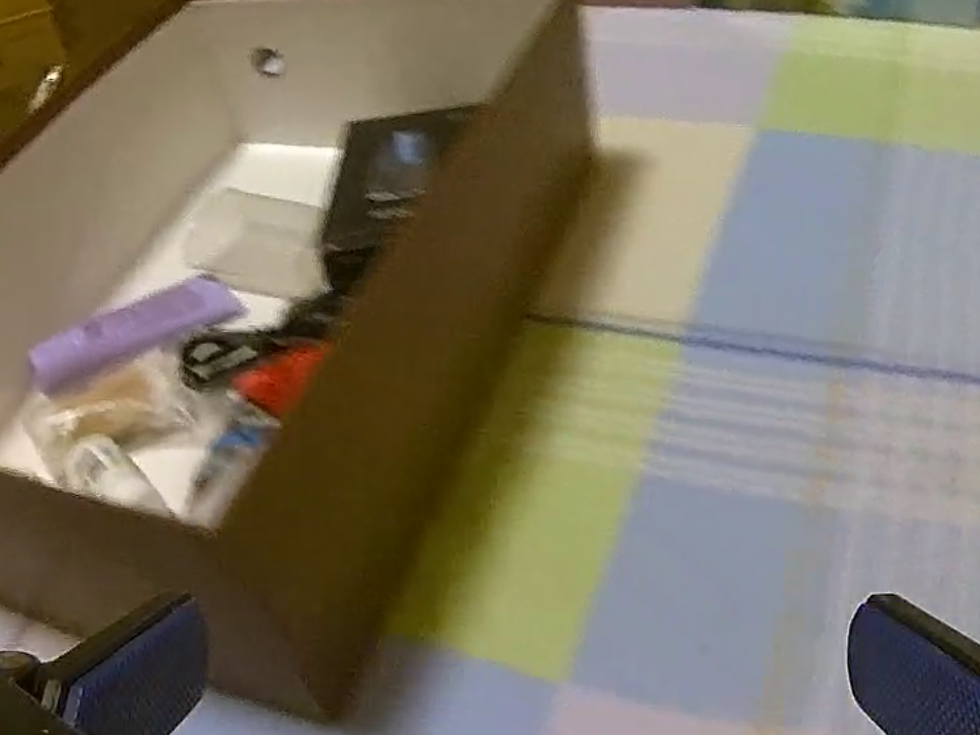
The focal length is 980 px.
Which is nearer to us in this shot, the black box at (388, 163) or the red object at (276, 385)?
The red object, I think.
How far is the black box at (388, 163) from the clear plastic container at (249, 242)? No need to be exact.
It comes to 81 mm.
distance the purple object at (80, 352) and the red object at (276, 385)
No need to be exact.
Estimated: 116 mm.
